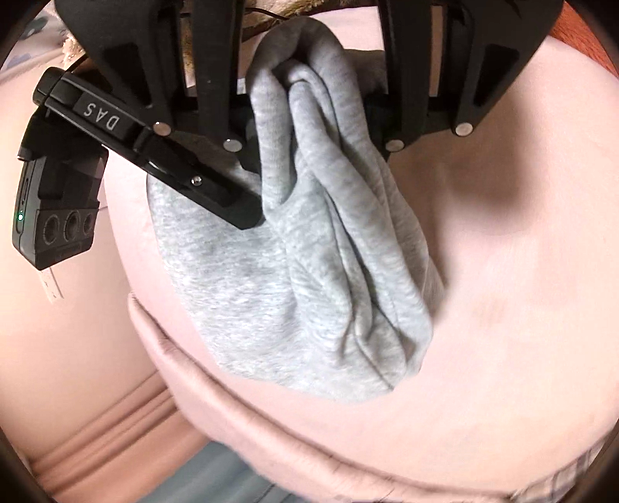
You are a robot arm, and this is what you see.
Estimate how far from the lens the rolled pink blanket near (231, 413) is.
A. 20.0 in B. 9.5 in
A
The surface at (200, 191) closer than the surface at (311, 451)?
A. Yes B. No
A
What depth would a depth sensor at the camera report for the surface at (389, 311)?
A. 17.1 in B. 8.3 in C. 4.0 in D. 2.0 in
C
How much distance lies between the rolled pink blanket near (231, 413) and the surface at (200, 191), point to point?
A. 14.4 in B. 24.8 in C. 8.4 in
B
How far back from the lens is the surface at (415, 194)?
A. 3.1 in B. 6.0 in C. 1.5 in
B
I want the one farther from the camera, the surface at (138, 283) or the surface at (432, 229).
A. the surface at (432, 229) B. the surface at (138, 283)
B
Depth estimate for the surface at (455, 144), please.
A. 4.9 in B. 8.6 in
A
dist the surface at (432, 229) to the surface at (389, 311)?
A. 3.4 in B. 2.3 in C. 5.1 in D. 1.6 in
A
